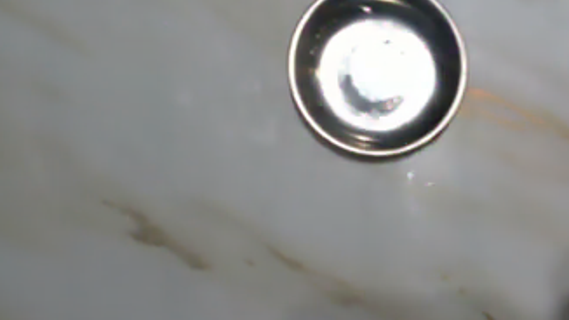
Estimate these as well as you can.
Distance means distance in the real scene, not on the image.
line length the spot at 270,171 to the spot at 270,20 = 6.9 cm
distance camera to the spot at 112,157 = 36.7 cm
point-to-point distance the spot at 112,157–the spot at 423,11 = 15.5 cm
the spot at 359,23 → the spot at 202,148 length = 9.0 cm
